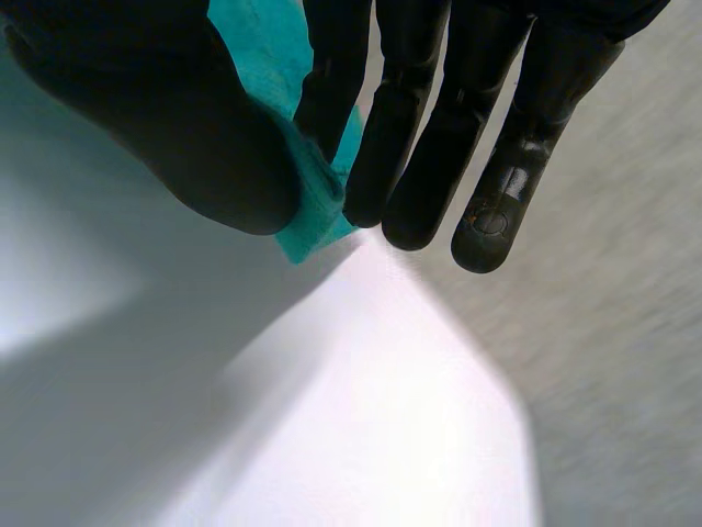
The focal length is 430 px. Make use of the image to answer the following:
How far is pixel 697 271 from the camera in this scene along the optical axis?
504mm

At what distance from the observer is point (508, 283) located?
0.584 metres

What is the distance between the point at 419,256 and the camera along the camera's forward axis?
61.8 cm

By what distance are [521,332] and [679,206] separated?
23.7 cm

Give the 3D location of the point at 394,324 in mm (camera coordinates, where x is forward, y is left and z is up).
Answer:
(530, -58, -79)

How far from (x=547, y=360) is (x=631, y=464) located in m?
0.176

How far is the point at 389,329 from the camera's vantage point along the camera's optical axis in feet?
1.698

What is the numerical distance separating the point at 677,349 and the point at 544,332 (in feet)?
0.494

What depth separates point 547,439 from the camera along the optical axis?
0.608m

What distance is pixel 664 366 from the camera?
0.535m

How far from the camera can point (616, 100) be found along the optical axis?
496mm

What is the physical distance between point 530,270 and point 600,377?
16.9 cm

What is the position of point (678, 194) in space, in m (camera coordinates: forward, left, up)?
(0.494, -0.383, 0.075)

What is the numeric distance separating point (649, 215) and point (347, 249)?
0.364 m

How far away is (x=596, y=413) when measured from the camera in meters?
0.579

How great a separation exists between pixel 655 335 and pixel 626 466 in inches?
7.48

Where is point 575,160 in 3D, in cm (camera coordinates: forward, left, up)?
(52.4, -27.8, 12.1)

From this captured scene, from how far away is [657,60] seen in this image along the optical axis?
0.475m
